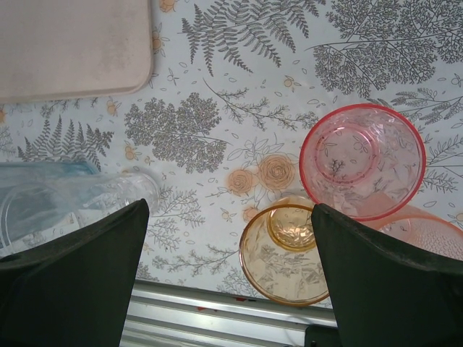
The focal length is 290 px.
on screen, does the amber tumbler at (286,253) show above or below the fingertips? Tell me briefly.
In the frame, the amber tumbler at (286,253) is below the fingertips.
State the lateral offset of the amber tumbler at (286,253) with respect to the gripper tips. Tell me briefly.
Looks like 6.0 centimetres to the right.
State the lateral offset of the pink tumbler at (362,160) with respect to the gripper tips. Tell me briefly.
Looks like 12.9 centimetres to the right.
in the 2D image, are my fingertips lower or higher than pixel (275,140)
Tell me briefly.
In the 2D image, the fingertips appear lower than pixel (275,140).
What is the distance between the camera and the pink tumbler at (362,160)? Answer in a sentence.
The pink tumbler at (362,160) sits about 28.2 centimetres away.
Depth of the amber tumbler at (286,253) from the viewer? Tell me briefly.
About 31.4 centimetres from the camera.
